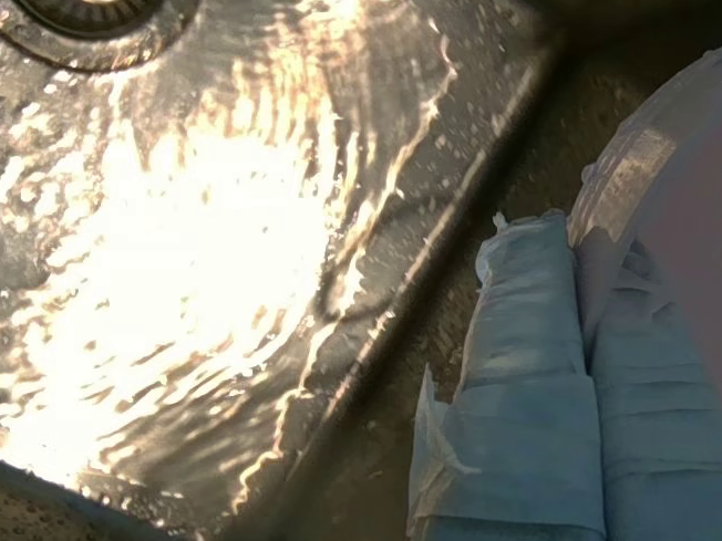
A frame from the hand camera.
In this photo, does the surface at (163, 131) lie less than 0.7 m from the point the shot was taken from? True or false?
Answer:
True
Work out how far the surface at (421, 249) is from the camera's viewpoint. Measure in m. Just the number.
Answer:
0.432
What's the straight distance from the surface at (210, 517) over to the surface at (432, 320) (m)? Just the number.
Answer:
0.175
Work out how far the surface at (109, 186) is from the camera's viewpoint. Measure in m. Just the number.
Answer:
0.433
